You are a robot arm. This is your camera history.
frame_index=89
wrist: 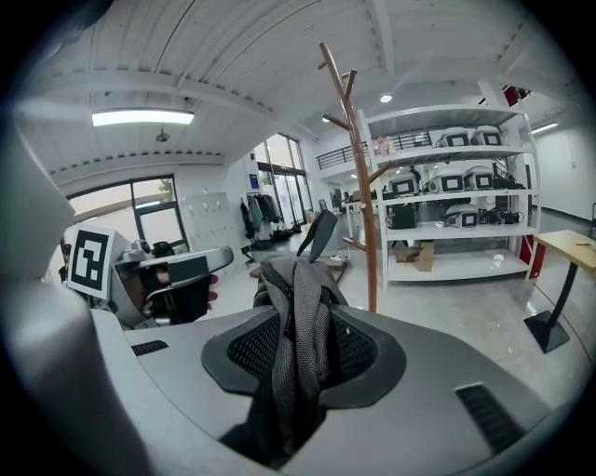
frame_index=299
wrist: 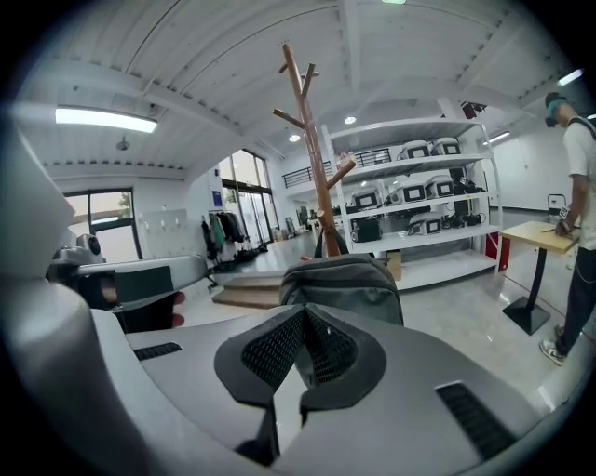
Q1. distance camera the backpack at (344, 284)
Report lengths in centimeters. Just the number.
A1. 26

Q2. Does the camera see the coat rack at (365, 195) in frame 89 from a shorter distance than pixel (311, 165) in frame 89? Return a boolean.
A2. True

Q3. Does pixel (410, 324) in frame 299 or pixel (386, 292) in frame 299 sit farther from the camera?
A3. pixel (410, 324) in frame 299

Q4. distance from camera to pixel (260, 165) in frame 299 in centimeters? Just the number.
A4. 648

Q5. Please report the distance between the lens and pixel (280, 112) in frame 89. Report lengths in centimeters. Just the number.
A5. 194

